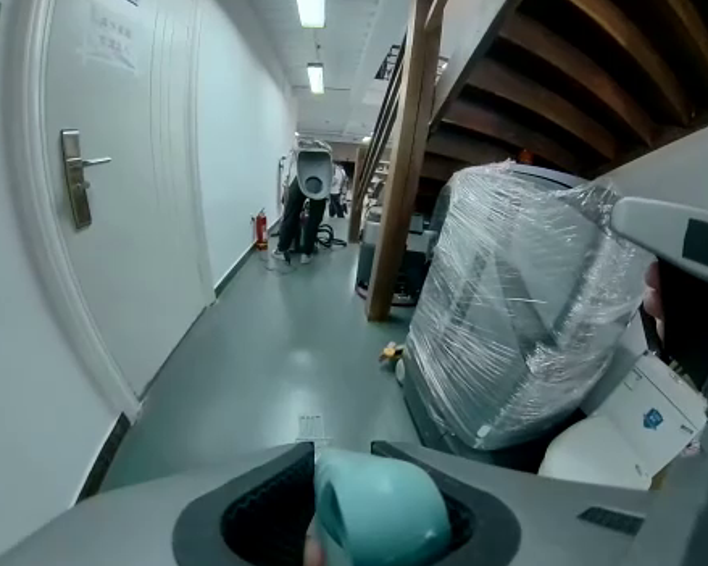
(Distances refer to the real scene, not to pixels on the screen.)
<question>Report the point-to-point distance between the point at x=265, y=389 and the point at x=218, y=279.</question>
<answer>1.22 meters</answer>
<question>Report the point-to-point distance between the point at x=205, y=362 and the point at x=173, y=329.</question>
<answer>0.30 meters</answer>
<question>Report the point-to-point distance between the point at x=133, y=308 and the point at x=310, y=110.</question>
<answer>5.02 meters</answer>
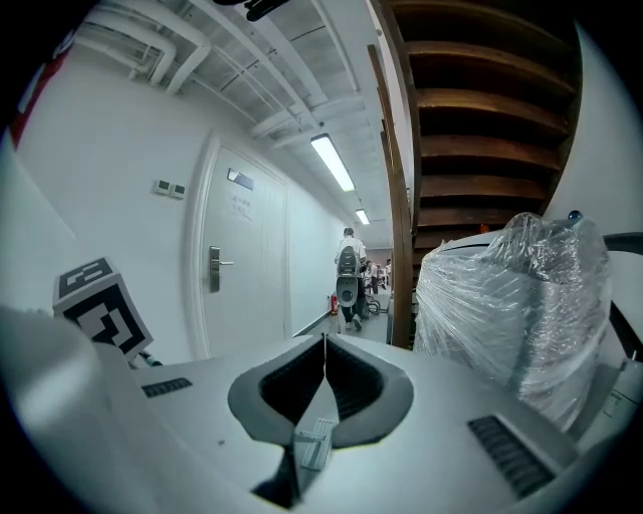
<question>Report the point-to-point distance between the point at x=213, y=298 and the point at x=253, y=339.</question>
<answer>0.61 meters</answer>
<question>Report the point-to-point distance between the point at x=295, y=240 and the point at x=223, y=234.</question>
<answer>1.04 meters</answer>
<question>Report the point-to-point distance between the point at x=409, y=203 and the point at x=402, y=290.</question>
<answer>0.76 meters</answer>
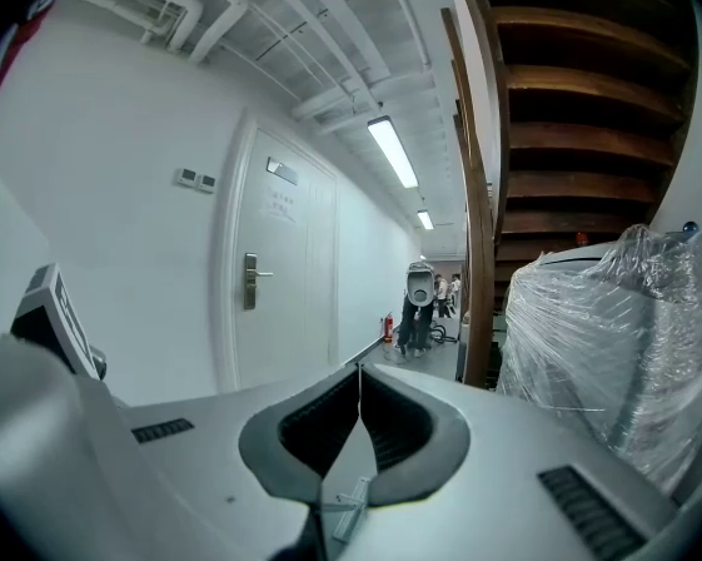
<question>Report the point-to-point distance between the point at x=369, y=256 and the point at x=232, y=274.</question>
<answer>1.86 meters</answer>
<question>Report the point-to-point distance between the point at x=298, y=353 and the point at x=257, y=278.</question>
<answer>0.71 meters</answer>
<question>Report the point-to-point distance between the point at x=195, y=231 and the point at x=521, y=213.</question>
<answer>1.93 meters</answer>
